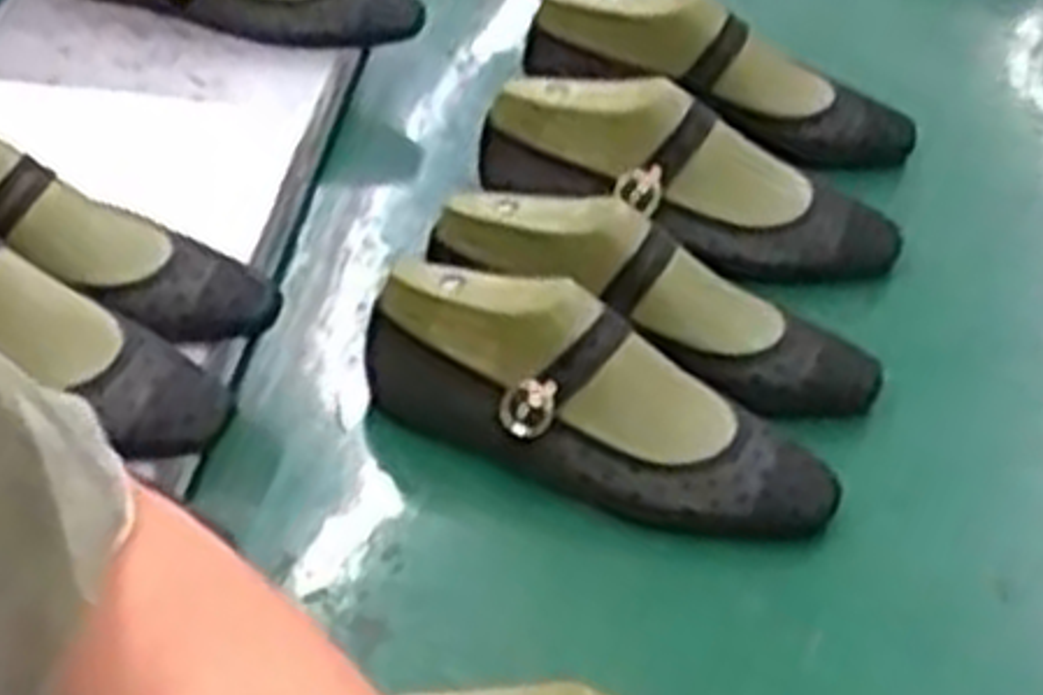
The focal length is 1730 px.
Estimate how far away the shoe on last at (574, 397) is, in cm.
99.4
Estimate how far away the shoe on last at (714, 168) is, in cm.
116.7
